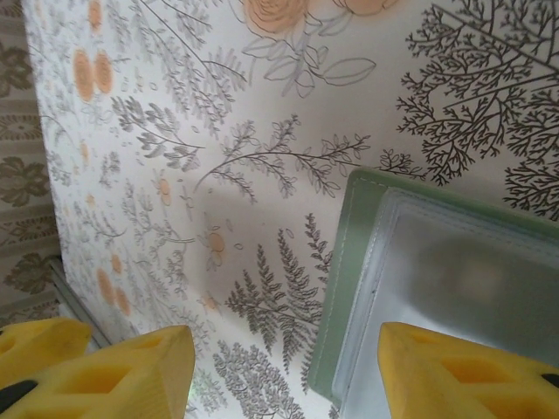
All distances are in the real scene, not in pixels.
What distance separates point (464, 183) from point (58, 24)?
0.341 meters

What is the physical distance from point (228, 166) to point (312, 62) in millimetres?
68

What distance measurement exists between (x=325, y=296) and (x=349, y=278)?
0.053 feet

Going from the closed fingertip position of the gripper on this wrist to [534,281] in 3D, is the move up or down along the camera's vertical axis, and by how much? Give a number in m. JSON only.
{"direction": "up", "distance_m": 0.018}

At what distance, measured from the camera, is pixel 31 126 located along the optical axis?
1.434 feet

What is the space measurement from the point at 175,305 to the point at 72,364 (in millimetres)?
183

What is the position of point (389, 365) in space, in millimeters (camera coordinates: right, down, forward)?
(27, 40, 86)

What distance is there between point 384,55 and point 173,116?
0.428 feet

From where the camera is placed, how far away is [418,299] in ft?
0.349

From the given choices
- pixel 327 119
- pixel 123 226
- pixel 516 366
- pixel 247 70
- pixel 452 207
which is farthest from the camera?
pixel 123 226

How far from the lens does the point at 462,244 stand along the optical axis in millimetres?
94

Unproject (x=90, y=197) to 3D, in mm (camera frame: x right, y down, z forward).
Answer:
(-182, -11, 322)

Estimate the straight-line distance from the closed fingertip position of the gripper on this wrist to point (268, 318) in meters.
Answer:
0.085

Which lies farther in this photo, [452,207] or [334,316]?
[334,316]

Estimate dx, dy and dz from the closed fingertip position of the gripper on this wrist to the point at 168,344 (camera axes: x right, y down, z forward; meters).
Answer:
(-0.027, -0.005, -0.016)

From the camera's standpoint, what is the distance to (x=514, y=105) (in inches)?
3.44

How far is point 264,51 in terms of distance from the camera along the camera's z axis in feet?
0.459

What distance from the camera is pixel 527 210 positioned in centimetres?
9.0

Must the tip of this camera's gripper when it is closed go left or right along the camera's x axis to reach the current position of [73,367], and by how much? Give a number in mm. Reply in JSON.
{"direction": "left", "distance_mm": 44}

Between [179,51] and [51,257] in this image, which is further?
[51,257]

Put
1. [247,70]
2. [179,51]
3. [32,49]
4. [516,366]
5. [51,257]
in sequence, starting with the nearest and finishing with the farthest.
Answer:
[516,366] < [247,70] < [179,51] < [32,49] < [51,257]

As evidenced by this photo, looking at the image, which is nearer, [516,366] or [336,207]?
[516,366]

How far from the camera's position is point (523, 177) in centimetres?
8.9

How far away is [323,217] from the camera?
0.137 meters

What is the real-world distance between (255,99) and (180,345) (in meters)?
0.106

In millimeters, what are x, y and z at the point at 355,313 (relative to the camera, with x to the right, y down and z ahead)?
(27, 39, 125)

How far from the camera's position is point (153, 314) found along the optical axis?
27.9 centimetres
